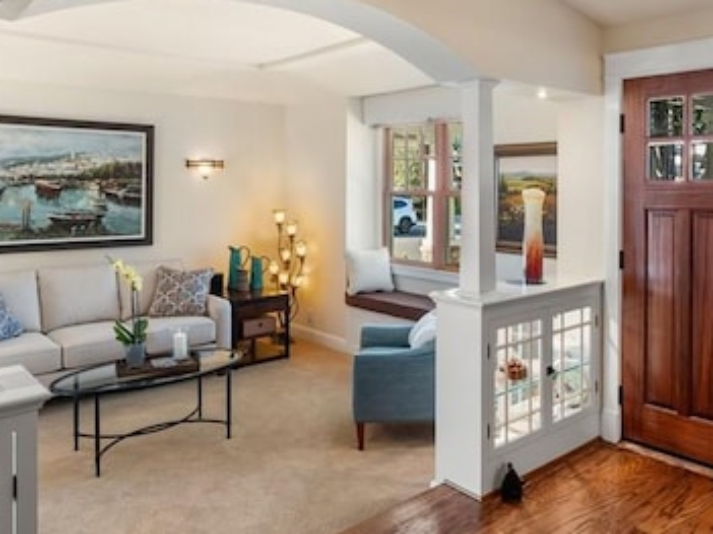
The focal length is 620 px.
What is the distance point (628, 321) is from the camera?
11.3ft

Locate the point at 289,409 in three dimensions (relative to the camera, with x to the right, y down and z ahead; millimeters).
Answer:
(-456, 981, 4436)

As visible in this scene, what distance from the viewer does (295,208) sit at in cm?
641

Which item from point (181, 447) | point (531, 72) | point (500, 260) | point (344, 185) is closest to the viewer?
point (531, 72)

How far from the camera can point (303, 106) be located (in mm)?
6212

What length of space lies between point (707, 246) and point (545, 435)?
4.28 feet

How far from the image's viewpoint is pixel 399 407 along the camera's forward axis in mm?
3703

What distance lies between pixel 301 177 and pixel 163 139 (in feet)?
4.52

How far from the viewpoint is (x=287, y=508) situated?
10.1 feet

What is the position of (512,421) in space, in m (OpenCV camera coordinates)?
(0.81, 0.79, 3.20)

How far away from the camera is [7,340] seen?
178 inches

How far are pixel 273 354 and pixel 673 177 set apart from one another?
3.82m

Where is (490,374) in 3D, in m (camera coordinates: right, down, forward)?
(0.66, 0.51, 3.00)

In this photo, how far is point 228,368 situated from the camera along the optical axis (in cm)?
399

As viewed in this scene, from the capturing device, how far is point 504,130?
187 inches

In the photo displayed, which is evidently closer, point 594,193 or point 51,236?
point 594,193

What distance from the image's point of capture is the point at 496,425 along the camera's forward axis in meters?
3.09

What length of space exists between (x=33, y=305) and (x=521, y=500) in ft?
12.5

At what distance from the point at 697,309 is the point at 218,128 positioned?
4499mm

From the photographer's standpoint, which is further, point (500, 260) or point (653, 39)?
point (500, 260)

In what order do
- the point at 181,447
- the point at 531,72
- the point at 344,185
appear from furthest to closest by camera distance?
the point at 344,185
the point at 181,447
the point at 531,72

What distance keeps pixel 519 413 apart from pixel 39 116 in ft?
14.1

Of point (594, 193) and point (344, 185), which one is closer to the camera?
point (594, 193)
